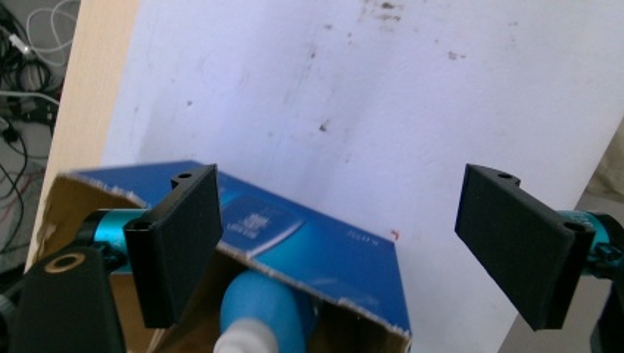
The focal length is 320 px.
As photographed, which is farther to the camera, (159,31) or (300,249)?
(159,31)

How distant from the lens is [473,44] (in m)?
0.305

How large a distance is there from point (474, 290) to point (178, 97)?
0.386m

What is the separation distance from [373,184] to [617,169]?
1.093ft

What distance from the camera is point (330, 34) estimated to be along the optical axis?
326mm

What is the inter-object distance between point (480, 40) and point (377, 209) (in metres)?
0.192

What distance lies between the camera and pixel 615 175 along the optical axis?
0.410 metres

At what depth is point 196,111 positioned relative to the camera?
1.187ft

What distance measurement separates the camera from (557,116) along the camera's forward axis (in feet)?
0.984

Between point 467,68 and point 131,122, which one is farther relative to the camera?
point 131,122

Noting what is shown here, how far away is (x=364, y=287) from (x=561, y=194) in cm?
23.4

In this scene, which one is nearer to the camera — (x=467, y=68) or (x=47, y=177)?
(x=467, y=68)

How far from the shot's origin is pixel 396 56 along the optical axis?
12.50 inches

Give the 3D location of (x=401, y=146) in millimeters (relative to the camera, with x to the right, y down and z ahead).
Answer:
(91, -31, 327)

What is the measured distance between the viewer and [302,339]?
0.644ft

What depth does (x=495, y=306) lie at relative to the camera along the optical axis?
0.331 metres

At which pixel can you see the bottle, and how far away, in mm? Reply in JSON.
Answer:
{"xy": [262, 309], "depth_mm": 184}

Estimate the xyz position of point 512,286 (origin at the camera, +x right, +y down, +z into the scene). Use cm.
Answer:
(5.1, 2.8, 8.1)
